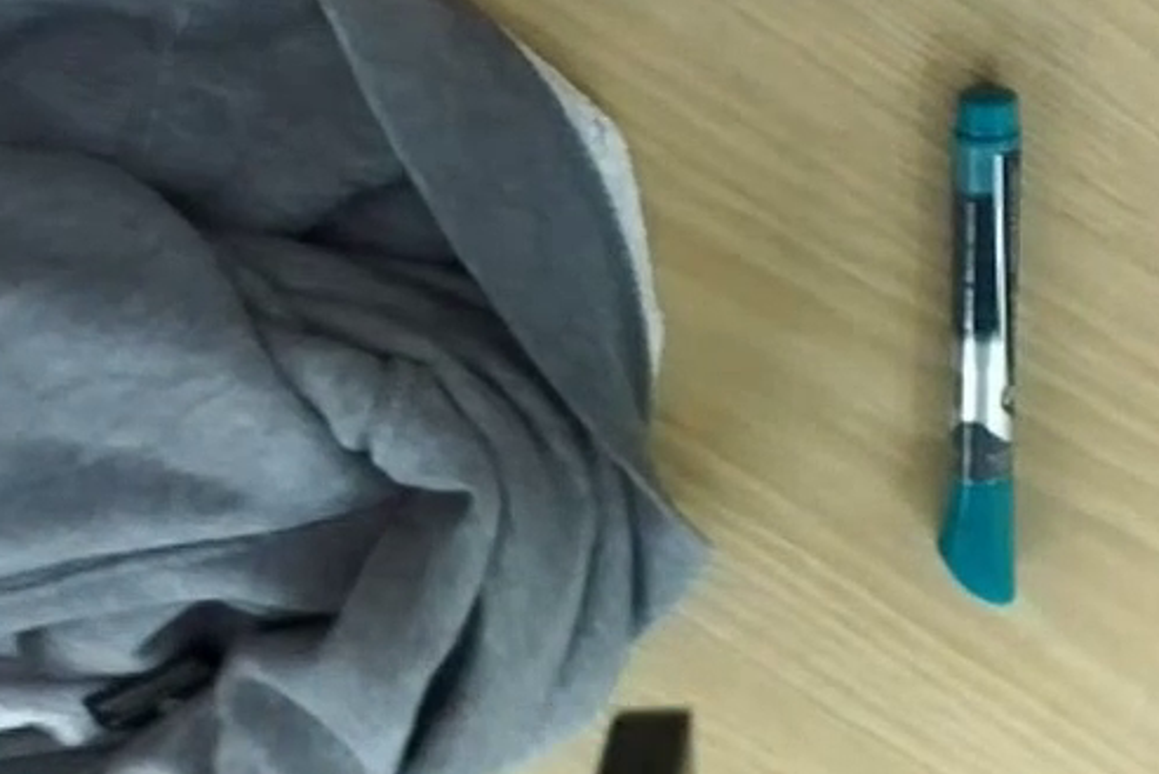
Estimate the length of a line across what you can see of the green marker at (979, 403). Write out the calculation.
Real span: about 13.2 cm
Edge pixels: (977, 598), (983, 80)
Span in the image = sqrt((983 - 977)^2 + (598 - 80)^2) = 518 px
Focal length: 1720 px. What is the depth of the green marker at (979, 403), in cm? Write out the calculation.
Depth = focal length * real span / span in the image = 1720 * 13.2 / 518 = 43.8 cm
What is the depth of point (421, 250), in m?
0.41
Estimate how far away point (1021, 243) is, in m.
0.42
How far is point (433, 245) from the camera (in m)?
0.41
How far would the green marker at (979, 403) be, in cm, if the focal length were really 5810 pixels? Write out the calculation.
Depth = focal length * real span / span in the image = 5810 * 13.2 / 518 = 148.1 cm
